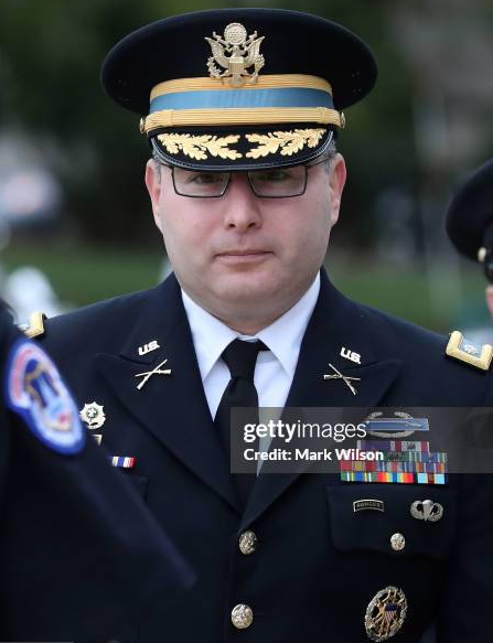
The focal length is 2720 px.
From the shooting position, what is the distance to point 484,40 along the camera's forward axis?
73074mm

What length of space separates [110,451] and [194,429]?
21 centimetres

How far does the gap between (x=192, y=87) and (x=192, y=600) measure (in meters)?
1.22

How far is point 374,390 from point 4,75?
2030 inches

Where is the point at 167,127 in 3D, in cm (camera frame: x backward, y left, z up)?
(-643, 19, 46)

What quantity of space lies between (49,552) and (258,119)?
219 cm

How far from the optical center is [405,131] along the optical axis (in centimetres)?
6310

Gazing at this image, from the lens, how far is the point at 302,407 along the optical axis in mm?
6414

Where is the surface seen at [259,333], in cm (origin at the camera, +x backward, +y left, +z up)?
(-645, -3, -3)

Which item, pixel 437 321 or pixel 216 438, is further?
pixel 437 321

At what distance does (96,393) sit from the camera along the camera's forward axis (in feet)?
21.4

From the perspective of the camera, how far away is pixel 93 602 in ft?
14.0

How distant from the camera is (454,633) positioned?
6.50 m

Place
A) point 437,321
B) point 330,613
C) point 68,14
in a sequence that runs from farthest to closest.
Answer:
point 68,14, point 437,321, point 330,613

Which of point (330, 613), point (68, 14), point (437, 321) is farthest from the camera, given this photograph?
point (68, 14)

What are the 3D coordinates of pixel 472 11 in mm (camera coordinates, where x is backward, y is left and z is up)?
(-71326, -5935, 8135)

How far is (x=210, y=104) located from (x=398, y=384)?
34.4 inches

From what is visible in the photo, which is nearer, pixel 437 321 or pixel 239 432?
pixel 239 432

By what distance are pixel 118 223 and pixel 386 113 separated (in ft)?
22.6

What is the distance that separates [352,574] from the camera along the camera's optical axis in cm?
622

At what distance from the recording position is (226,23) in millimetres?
6447

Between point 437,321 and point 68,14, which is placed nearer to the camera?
point 437,321

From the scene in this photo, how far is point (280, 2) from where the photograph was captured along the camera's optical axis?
199 ft
